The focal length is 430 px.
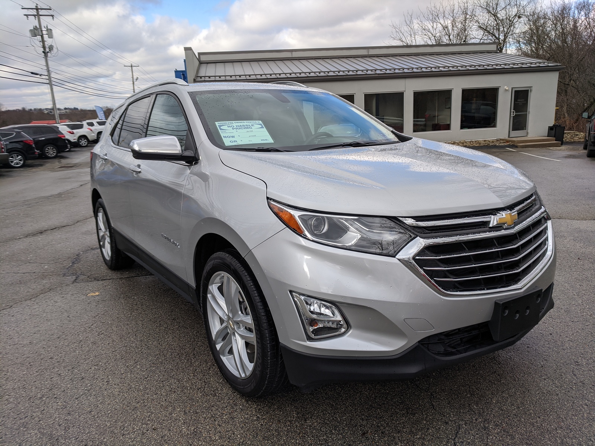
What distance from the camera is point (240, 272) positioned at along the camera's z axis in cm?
213

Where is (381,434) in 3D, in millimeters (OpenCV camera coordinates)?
(416, 1045, 2129)

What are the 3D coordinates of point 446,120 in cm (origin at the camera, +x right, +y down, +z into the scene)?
(699, -482, 2027)

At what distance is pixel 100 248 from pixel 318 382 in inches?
152

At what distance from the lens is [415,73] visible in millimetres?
19125

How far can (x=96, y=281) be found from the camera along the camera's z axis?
14.6 feet

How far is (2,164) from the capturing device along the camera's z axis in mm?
18422

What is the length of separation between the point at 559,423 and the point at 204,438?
1.77 m

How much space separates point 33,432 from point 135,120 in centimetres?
260

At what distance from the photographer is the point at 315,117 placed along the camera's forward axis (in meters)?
3.41

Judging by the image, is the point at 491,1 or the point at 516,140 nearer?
the point at 516,140

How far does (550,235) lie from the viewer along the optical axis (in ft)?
8.07

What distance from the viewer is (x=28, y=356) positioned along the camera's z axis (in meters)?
3.02

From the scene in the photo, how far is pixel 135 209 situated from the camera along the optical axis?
3486mm

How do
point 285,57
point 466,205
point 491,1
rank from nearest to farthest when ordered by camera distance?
1. point 466,205
2. point 285,57
3. point 491,1

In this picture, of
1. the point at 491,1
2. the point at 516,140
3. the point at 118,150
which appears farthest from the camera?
the point at 491,1

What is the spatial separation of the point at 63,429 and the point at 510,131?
22.1 m

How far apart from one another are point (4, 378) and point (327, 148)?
2548 millimetres

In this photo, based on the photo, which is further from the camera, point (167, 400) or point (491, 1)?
point (491, 1)

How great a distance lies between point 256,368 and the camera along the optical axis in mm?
2164

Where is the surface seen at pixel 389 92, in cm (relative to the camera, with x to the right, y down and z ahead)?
(418, -594, 1962)

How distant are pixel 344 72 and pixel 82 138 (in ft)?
70.1
